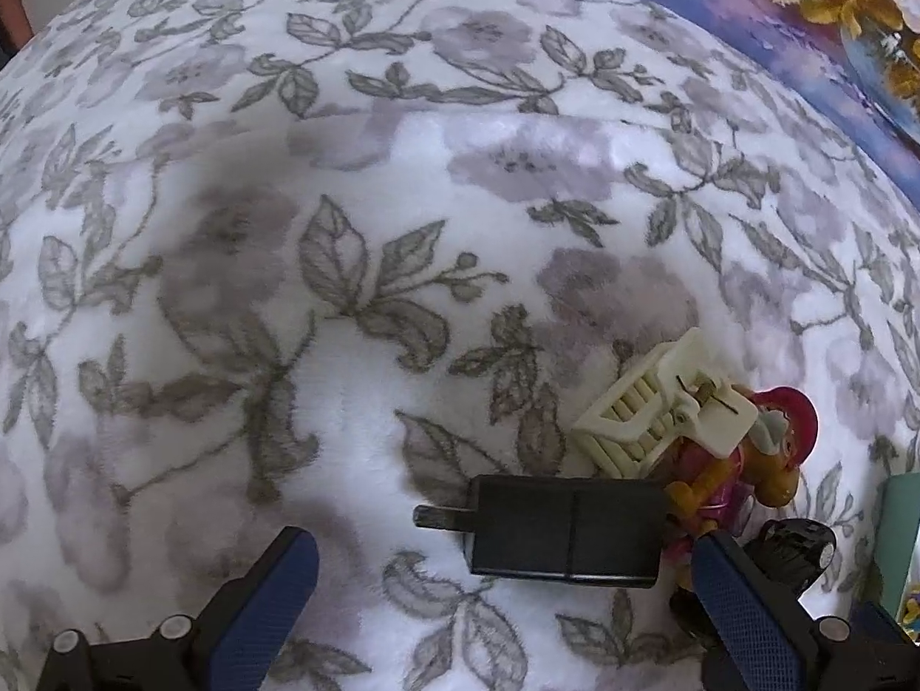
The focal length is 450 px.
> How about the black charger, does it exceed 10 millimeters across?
Yes.
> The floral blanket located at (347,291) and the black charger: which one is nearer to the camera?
black charger
